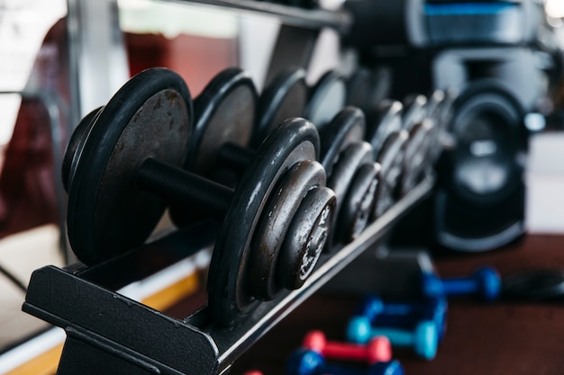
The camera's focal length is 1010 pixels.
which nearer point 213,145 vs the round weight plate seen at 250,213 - The round weight plate seen at 250,213.
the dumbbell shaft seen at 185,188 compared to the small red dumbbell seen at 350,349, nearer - The dumbbell shaft.
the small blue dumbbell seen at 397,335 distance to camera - 188.1 centimetres.
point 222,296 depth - 104.6 centimetres.
